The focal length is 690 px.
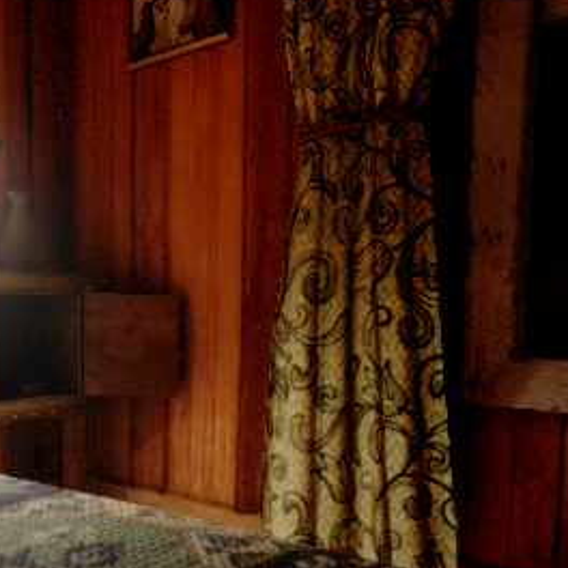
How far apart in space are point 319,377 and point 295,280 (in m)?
0.24

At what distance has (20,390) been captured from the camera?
1922 mm

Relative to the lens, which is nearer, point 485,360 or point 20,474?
point 485,360

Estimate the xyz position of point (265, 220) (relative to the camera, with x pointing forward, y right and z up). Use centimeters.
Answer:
(196, -6, 17)

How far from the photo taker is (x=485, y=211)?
1581 mm

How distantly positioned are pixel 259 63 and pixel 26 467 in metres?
1.48

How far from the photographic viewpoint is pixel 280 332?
1731mm

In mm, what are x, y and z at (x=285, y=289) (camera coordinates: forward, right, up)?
(1737, -2, -22)

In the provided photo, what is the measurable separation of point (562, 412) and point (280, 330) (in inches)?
26.1

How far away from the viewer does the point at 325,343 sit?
5.42 ft

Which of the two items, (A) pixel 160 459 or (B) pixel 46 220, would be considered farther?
(B) pixel 46 220

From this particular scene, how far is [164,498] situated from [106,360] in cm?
49

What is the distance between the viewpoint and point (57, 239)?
2.49 metres

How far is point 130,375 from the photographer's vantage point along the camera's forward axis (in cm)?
208

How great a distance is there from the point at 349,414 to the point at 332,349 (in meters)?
0.16

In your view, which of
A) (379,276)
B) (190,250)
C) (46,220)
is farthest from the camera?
(46,220)

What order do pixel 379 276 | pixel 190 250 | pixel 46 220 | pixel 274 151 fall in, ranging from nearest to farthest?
pixel 379 276
pixel 274 151
pixel 190 250
pixel 46 220

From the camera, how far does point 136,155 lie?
7.45 ft

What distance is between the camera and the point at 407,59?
158 centimetres

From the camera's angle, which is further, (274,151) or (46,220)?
(46,220)

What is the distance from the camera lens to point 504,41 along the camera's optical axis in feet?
5.23

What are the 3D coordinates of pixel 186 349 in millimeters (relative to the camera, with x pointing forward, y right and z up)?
(2109, -307, -210)

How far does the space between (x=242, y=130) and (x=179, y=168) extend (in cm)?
25
